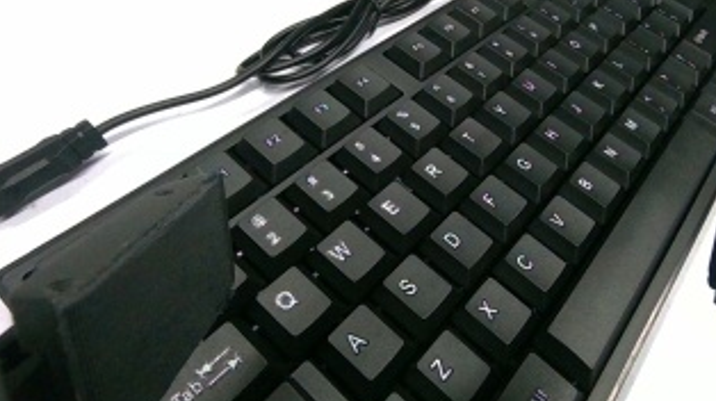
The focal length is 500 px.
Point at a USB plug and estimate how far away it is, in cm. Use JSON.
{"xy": [12, 183], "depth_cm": 13.7}
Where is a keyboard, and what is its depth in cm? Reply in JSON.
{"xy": [470, 187], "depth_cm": 15.4}
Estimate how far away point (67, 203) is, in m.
0.146
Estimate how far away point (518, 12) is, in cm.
21.9
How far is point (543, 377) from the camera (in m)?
0.119
